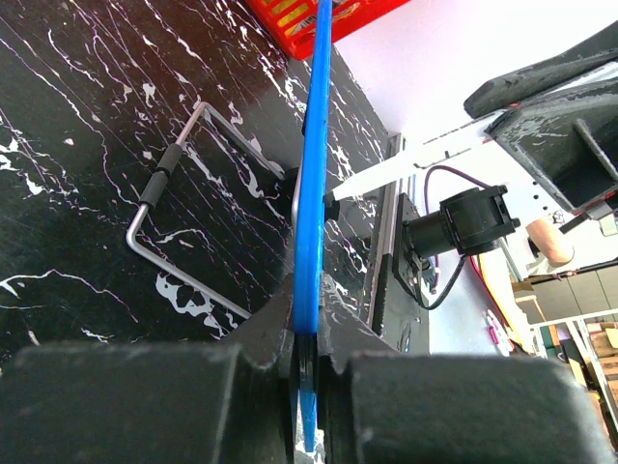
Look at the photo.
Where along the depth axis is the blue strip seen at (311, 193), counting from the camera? It's roughly 0.098 m from the lens.
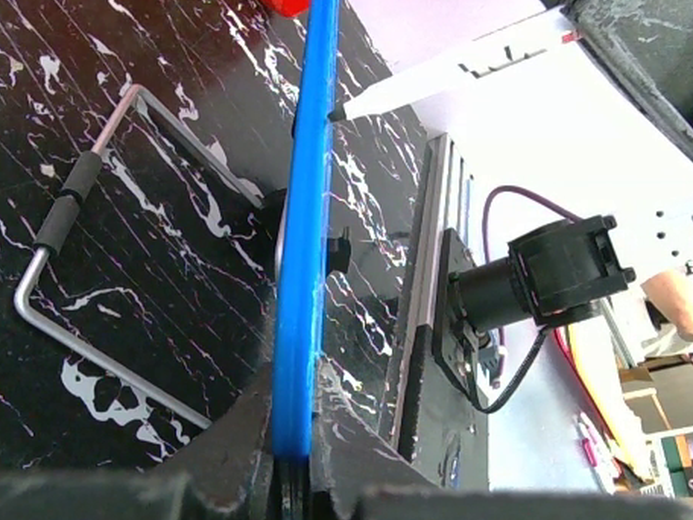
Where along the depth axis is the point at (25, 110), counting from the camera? It's roughly 0.245 m from the lens.
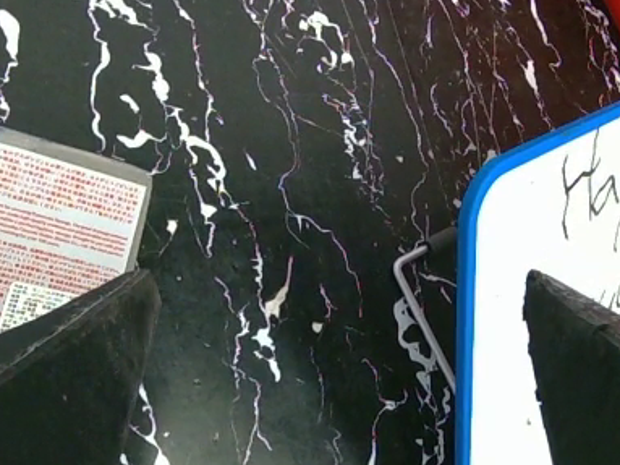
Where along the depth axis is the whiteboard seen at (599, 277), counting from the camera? It's roughly 0.291 m from the lens.
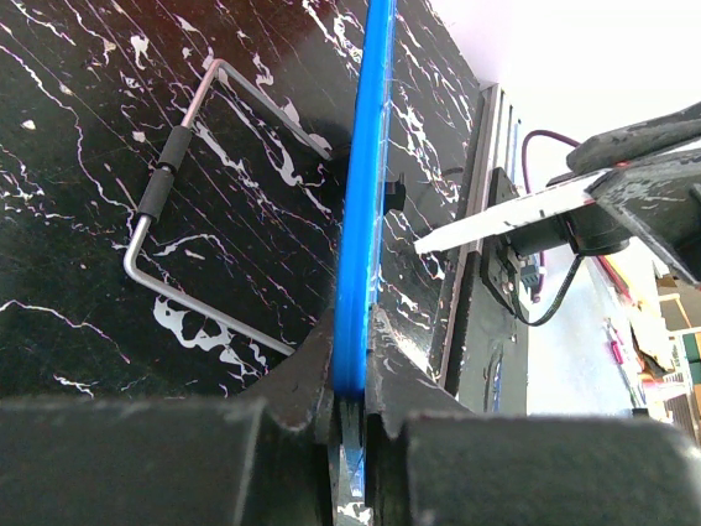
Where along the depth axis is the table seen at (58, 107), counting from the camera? It's roughly 0.217 m from the lens.
